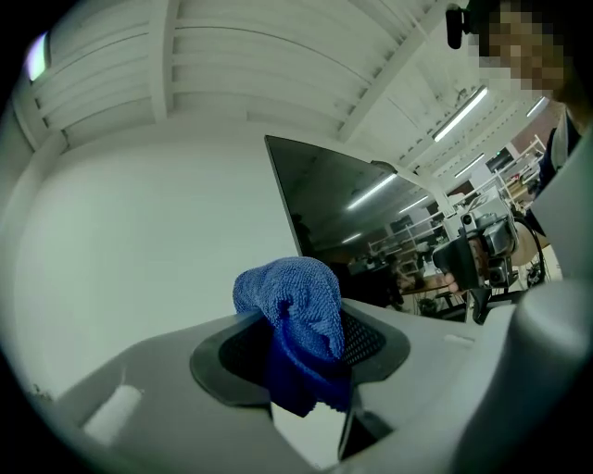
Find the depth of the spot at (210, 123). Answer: About 78.9 cm
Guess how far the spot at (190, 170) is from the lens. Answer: About 60.6 cm
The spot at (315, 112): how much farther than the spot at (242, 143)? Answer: About 32.1 cm
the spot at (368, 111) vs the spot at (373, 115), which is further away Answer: The spot at (373, 115)
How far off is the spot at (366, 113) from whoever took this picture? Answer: About 105.8 cm
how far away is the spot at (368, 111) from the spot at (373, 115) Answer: About 34.1 cm
